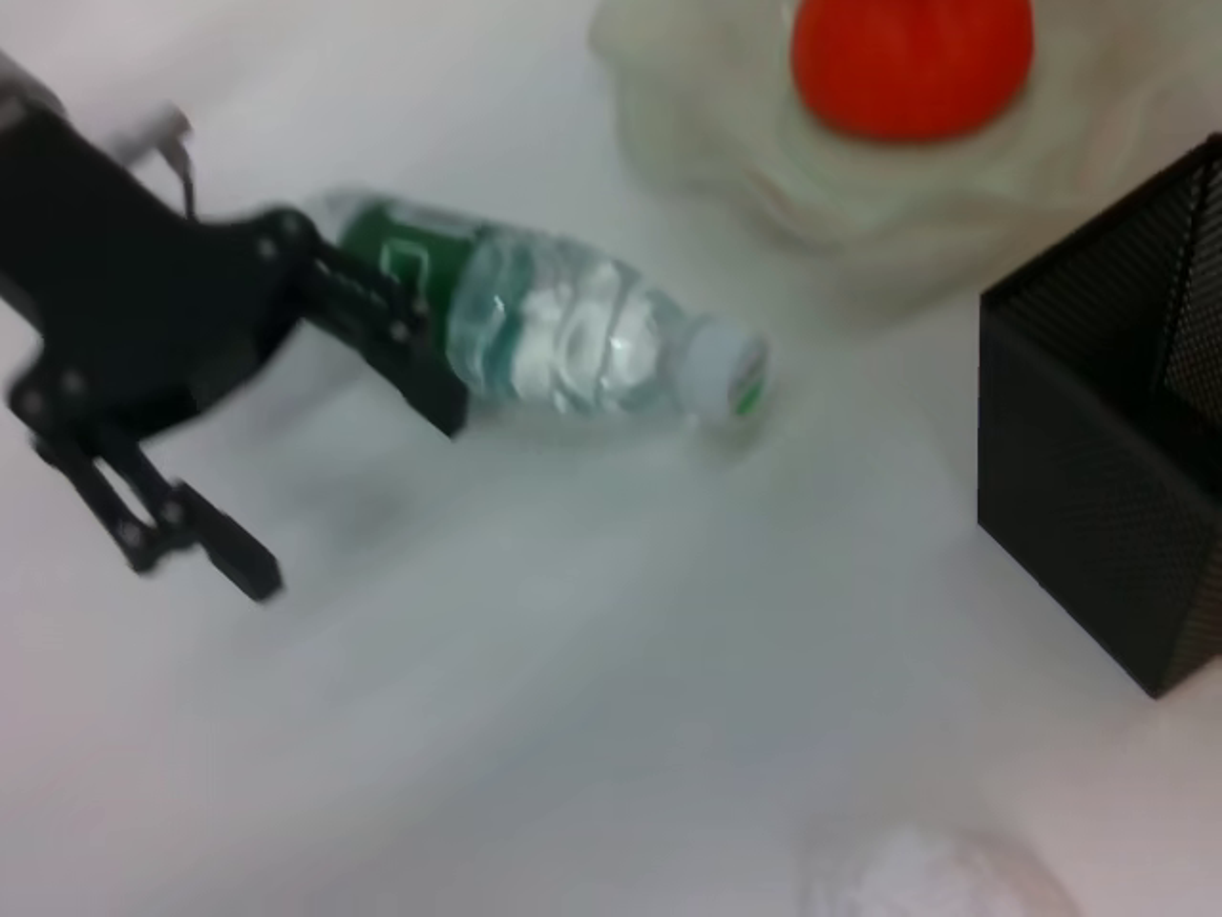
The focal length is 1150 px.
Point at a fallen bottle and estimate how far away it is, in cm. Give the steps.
Position in the image: (545, 341)
Opposite edges: (520, 409), (558, 235)
Span in pixels = √((558 - 520)² + (409 - 235)²) = 178 px
Actual span ≈ 5.9 cm
Distance = focal length · actual span / span in pixels = 1150 · 5.9 / 178 = 38.1 cm
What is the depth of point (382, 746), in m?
0.36
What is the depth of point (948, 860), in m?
0.30
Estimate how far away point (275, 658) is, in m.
0.39
